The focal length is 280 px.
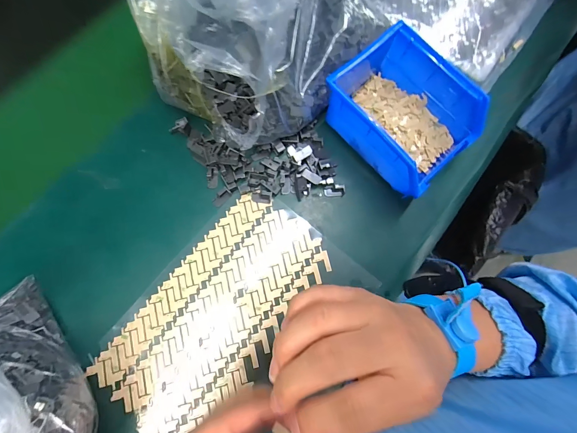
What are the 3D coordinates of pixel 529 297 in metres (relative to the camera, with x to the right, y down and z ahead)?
(0.188, 0.063, 0.222)

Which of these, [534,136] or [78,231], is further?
[534,136]

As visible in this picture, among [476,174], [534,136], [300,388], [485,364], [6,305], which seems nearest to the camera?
[300,388]

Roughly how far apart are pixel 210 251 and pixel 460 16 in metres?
0.419

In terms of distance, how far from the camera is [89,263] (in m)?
0.289

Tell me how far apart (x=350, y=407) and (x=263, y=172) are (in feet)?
0.758

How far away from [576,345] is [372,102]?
0.279 meters

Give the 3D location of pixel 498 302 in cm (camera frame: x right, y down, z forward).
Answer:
(15.7, 6.4, 21.2)

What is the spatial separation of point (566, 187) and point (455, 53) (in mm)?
391

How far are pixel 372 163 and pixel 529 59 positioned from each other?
25.5 cm

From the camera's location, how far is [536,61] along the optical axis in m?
0.358

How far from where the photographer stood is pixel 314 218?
30.9cm

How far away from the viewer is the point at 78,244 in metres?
0.290

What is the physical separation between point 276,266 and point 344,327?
0.155 metres

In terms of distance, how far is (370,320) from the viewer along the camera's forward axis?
0.496ft

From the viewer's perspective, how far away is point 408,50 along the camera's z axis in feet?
0.954

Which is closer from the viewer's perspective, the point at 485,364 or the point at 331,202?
the point at 485,364

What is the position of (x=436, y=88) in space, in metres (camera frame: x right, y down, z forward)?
(0.155, -0.134, 0.297)

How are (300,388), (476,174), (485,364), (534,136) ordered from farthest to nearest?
(534,136) → (476,174) → (485,364) → (300,388)

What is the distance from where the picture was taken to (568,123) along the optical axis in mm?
477

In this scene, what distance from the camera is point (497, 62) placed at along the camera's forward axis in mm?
347

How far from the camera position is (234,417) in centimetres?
16.4

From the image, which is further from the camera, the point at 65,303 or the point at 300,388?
the point at 65,303
